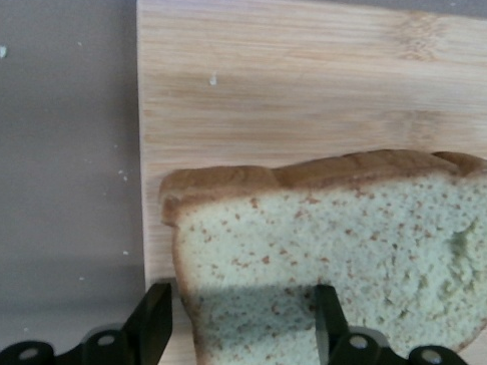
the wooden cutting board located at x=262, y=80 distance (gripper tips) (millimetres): 93
